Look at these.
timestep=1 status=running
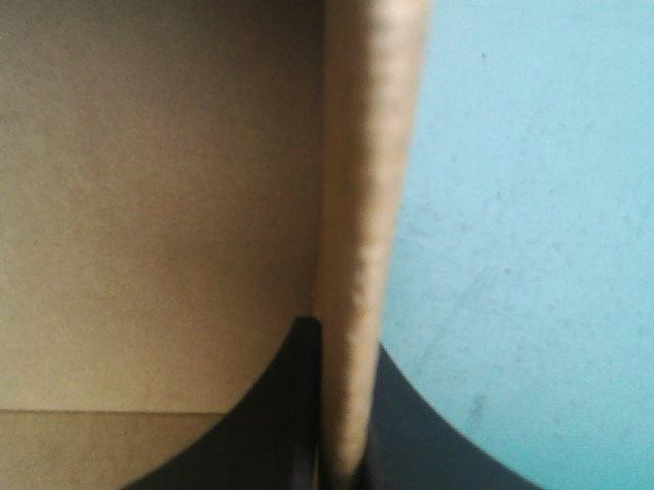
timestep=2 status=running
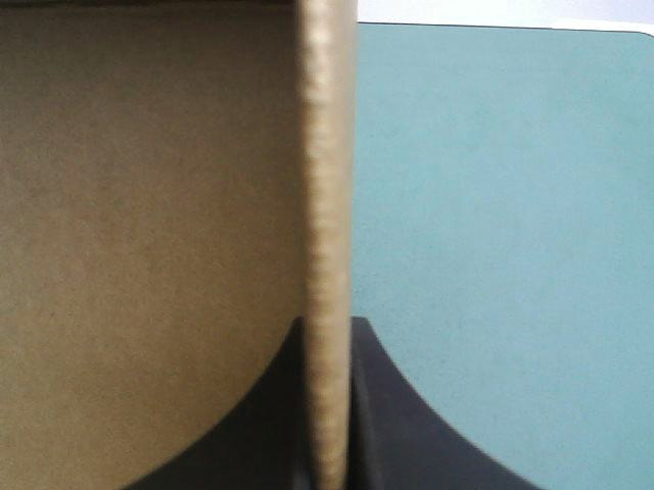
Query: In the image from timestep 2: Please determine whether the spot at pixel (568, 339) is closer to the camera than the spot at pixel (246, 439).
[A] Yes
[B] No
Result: B
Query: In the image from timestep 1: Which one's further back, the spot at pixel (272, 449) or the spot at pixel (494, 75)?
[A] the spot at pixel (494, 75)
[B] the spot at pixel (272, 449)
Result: A
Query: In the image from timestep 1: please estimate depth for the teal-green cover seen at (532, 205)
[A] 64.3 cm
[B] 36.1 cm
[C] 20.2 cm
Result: C
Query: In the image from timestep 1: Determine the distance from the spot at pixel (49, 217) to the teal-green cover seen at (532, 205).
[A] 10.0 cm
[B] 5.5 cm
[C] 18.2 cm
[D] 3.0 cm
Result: C
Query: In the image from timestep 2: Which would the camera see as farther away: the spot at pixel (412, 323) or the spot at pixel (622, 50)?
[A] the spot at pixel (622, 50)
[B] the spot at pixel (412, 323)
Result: A
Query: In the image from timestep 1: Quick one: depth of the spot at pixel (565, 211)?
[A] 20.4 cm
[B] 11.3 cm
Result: A
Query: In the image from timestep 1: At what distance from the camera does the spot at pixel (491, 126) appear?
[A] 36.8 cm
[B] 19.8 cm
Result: B
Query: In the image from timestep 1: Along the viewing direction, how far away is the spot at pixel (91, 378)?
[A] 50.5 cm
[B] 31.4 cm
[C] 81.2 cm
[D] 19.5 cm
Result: D
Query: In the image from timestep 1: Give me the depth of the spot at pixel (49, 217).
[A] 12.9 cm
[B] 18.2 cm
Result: B
